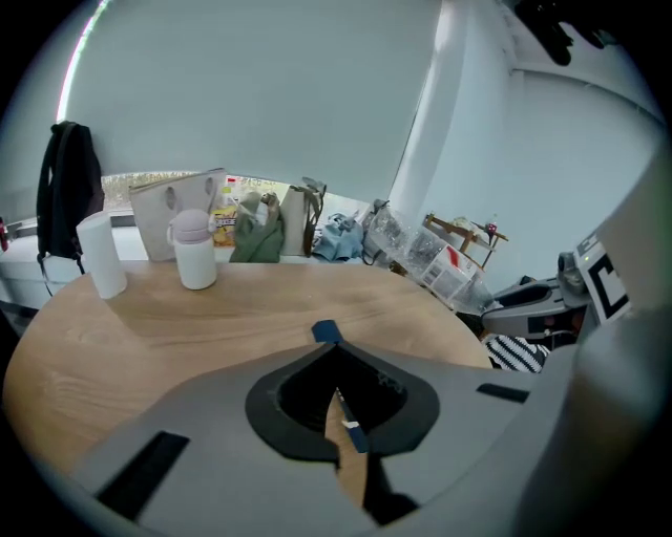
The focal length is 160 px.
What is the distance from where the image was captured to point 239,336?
19.3 cm

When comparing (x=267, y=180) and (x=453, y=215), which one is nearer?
(x=267, y=180)

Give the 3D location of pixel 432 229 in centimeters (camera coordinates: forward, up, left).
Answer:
(90.1, 23.0, -62.9)

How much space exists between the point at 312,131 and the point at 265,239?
1.559 ft

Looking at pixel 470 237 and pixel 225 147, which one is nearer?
pixel 225 147

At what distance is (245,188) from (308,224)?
1.009 ft

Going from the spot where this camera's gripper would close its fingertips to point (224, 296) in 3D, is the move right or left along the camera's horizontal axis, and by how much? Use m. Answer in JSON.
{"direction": "left", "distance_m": 0.198}

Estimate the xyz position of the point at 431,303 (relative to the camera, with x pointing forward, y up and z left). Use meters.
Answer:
(0.409, -0.111, -0.282)

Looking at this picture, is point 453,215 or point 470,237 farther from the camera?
point 453,215

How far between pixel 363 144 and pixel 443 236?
819mm

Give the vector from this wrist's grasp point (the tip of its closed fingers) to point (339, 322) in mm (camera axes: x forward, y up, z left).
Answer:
(161, -48, -4)

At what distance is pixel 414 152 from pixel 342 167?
43.9cm

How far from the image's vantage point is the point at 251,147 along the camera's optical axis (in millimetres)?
461

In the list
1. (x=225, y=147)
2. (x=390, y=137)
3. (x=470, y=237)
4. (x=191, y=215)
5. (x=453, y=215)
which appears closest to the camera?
(x=191, y=215)

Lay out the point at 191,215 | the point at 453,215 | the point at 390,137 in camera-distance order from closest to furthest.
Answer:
the point at 191,215 → the point at 390,137 → the point at 453,215

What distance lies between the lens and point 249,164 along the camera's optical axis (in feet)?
1.61

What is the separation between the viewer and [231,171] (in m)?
0.48

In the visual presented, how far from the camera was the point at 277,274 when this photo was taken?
345 millimetres

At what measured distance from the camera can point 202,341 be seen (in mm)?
164

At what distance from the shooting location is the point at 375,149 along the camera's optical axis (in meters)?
0.66

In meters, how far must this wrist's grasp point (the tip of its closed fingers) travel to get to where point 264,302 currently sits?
0.20

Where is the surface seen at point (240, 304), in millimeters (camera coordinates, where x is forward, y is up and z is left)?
(241, -67, 155)

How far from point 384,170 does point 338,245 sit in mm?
534

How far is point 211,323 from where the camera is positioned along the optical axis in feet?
0.63

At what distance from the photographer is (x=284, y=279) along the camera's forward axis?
335mm

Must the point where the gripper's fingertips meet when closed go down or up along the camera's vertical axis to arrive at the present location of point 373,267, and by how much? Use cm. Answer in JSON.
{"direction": "up", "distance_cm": 4.5}

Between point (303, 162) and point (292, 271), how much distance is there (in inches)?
18.84
